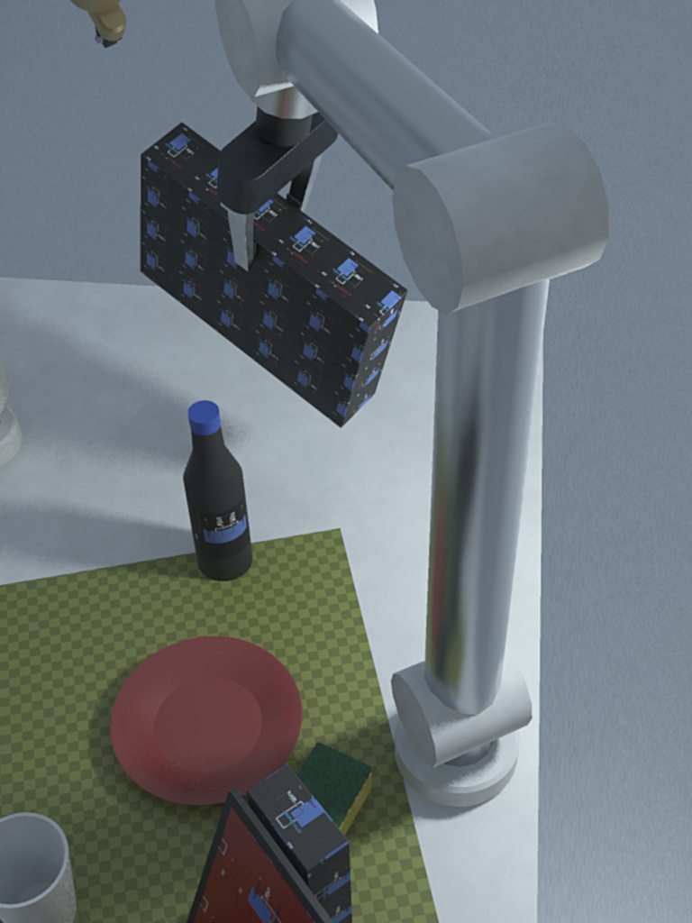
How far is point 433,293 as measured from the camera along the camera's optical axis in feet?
2.55

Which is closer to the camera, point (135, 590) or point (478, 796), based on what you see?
point (478, 796)

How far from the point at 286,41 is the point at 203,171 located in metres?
0.32

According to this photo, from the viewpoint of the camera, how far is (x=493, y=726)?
1142 mm

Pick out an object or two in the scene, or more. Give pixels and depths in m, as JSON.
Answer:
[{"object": "box", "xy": [287, 290], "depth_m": 1.228}]

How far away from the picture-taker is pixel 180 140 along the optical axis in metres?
1.25

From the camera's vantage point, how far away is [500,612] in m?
1.03

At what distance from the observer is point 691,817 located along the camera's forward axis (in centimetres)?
197.6

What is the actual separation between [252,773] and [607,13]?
9.382 ft

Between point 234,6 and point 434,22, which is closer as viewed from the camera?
point 234,6

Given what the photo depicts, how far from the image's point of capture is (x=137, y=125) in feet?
10.53

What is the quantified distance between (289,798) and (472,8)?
2.97 metres

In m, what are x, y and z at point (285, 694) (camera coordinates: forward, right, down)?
(1.275, -0.060, 0.228)

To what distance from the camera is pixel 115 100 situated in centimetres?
328.5

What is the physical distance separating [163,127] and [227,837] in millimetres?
2468

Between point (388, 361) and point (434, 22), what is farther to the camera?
point (434, 22)

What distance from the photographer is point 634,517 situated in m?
2.36

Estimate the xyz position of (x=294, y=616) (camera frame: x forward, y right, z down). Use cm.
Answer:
(135.4, -5.4, 16.1)
